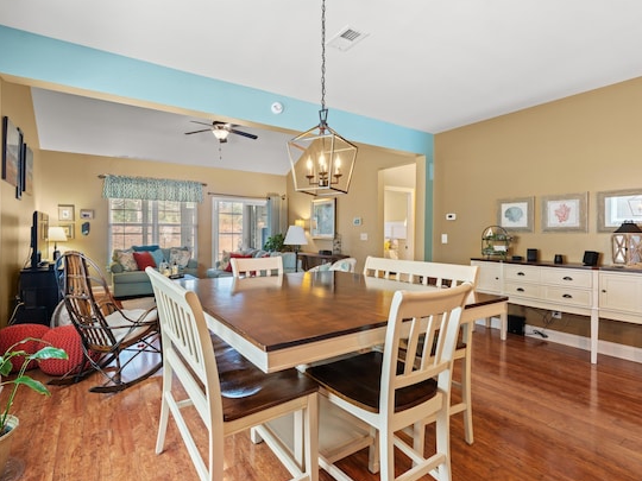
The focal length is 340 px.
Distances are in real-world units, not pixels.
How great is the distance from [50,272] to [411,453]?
4.02 meters

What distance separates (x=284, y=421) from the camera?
168cm

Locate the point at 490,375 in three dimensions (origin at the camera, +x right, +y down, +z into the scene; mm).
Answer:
(1327, 1070, 2827)

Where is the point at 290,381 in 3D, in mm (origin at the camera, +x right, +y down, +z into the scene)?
(-127, 571, 1393)

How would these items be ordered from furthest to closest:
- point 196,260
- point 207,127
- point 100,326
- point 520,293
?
point 196,260 > point 207,127 > point 520,293 > point 100,326

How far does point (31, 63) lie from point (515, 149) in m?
4.57

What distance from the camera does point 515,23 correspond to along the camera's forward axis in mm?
2334

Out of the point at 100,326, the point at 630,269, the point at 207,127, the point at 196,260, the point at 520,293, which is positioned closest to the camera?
the point at 100,326

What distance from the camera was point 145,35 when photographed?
2.34 meters

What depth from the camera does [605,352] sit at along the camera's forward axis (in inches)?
135

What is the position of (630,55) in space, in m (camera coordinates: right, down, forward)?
(2.39, -1.44, 2.81)

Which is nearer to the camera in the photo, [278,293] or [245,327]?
[245,327]

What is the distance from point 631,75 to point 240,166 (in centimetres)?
641

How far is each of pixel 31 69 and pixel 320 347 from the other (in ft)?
9.16

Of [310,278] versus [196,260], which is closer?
[310,278]

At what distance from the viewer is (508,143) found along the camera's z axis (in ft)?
13.4

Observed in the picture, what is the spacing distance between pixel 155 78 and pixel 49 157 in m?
4.56

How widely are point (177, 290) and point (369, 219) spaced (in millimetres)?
5286

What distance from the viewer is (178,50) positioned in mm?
2556

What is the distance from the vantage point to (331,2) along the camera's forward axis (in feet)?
6.72

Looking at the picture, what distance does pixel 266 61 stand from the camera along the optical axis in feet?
9.02

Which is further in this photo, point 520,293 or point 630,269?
point 520,293

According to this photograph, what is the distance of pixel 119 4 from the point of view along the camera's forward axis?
2.02 metres
